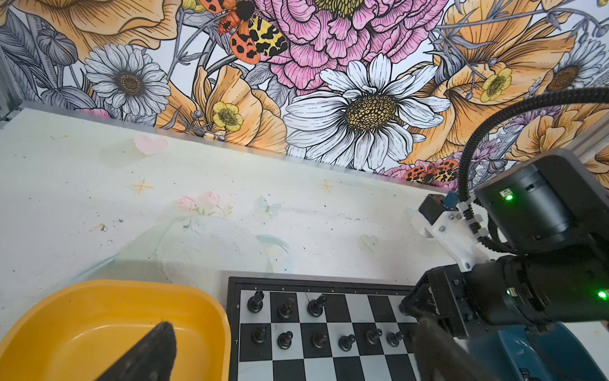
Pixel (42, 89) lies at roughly 427mm from the camera.
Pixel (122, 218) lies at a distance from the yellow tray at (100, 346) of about 152mm.
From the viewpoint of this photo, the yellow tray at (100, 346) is 238mm away.
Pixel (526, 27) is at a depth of 462mm.
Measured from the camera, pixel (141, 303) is 242mm away.
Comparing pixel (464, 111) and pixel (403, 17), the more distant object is pixel (464, 111).
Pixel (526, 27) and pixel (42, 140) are 815mm apart.
